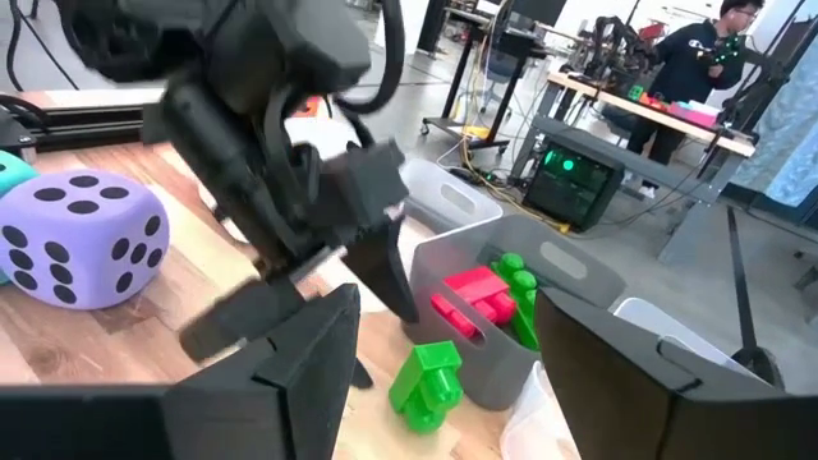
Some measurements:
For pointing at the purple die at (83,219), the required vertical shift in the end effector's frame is down.
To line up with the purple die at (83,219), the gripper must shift left.
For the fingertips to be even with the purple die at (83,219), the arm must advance 0.165 meters.
